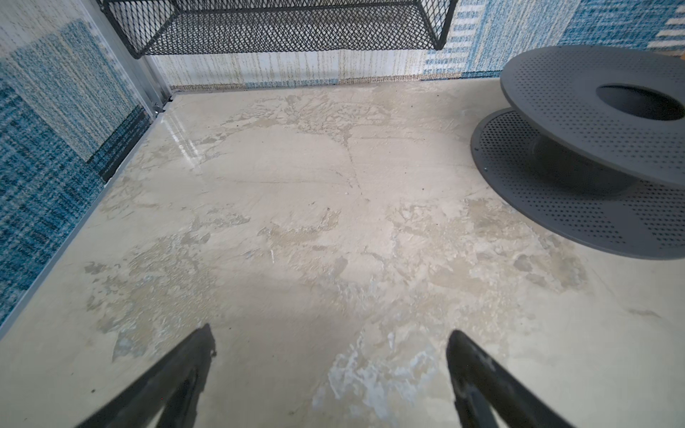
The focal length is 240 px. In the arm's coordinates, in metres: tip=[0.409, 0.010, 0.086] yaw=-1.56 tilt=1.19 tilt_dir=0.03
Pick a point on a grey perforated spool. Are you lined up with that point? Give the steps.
Grey perforated spool: at (607, 222)
Going straight down, the gripper lands at: (332, 377)
Error right in the image ~ 0.233 m
Error up in the image ~ 0.097 m
Image right, in the arm's axes = (cos(yaw), sin(yaw)) = (cos(-1.56), sin(-1.56)) = (0.011, -1.000)
Image up, in the arm's axes = (-sin(yaw), cos(yaw)) = (1.000, 0.011)
Move = error right * image right + error up * image up = 0.233 * (0.011, -1.000) + 0.097 * (1.000, 0.011) = (0.100, -0.232) m
Target = tip + move = (0.409, 0.010) + (0.100, -0.232) = (0.509, -0.222) m
Length of the move = sqrt(0.100**2 + (-0.232)**2) = 0.253 m
Lined up (within 0.02 m)? 0.253 >= 0.02, so no
